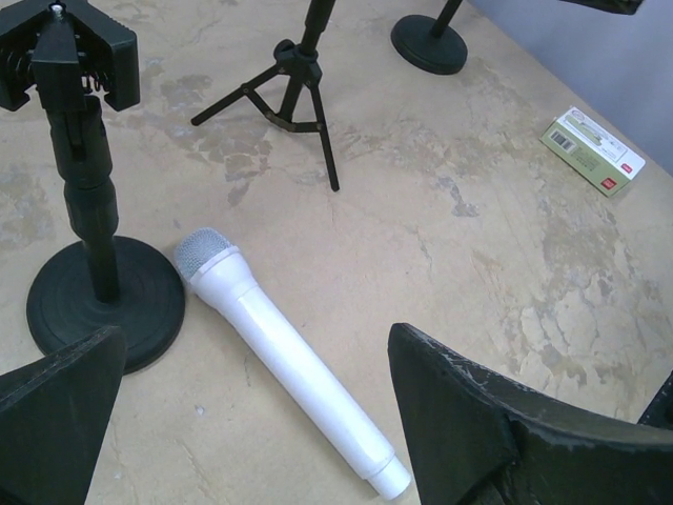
Prompt: Does the white microphone lie on the left-hand or right-hand side of the gripper?
Response: left

Prompt: Distance from the jaw tips to the white microphone along the approach axis in meters? Round it. Just the number.
Response: 0.13

